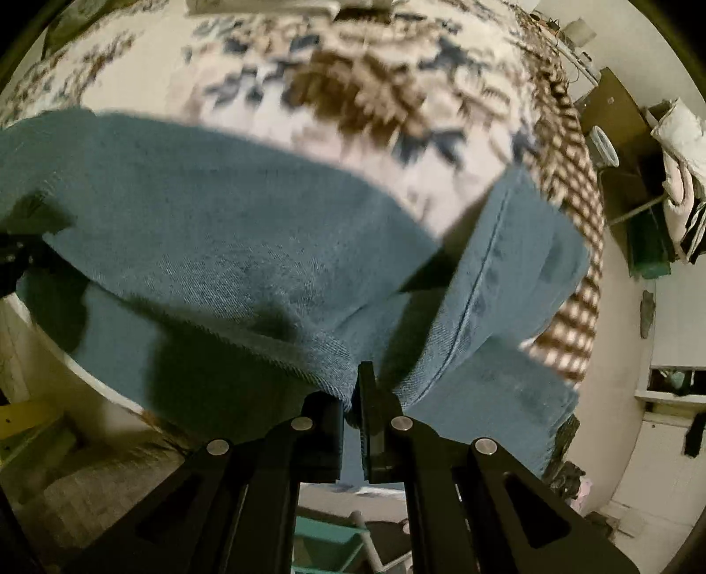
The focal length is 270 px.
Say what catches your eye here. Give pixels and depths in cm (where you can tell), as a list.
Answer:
- blanket (353,66): 11.8 cm
- pants (230,247)

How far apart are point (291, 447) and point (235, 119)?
0.482 ft

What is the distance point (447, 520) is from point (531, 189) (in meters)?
0.195

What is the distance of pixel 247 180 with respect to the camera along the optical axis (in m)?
0.116

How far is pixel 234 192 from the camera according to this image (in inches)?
4.56

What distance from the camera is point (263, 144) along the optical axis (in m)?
0.115

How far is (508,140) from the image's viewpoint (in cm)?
14.3

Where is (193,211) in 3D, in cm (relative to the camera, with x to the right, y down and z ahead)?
(-7.9, -4.4, 11.4)

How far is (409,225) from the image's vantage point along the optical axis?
135 mm

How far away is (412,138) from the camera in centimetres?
12.9

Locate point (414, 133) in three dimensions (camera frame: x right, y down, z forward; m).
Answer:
(0.036, -0.093, 0.129)

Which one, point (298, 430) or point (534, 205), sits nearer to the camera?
point (298, 430)

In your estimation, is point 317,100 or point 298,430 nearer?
point 298,430

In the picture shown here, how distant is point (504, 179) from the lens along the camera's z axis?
14.1 centimetres

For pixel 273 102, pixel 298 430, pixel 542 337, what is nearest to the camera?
pixel 298 430

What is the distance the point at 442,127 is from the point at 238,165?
11.8cm

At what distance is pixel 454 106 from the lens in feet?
0.437

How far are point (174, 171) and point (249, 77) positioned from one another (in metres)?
0.068
